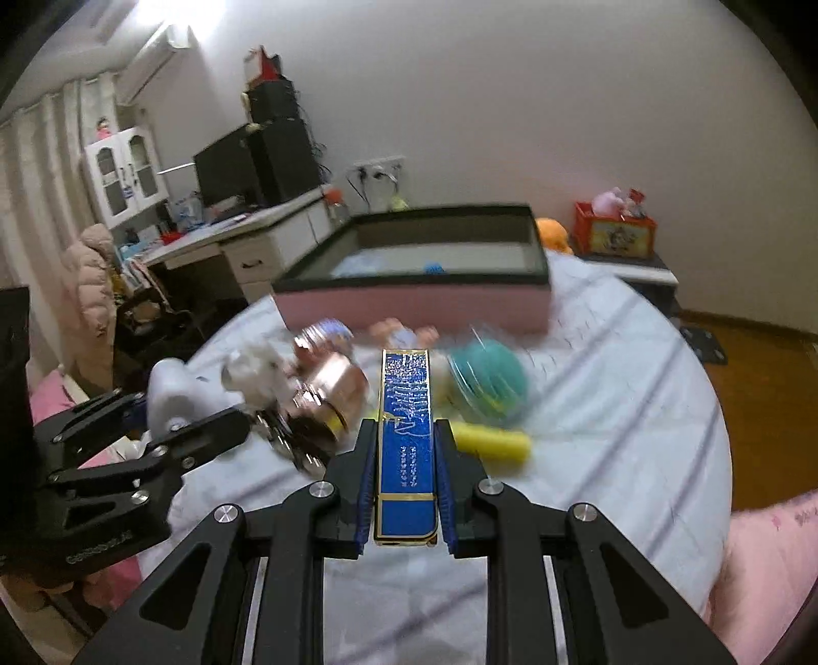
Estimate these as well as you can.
Estimate the camera-relative 3D coordinates of the orange plush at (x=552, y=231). Units: mm. Axes: x forward, y left, z up. Answer: (962, -527, 417)
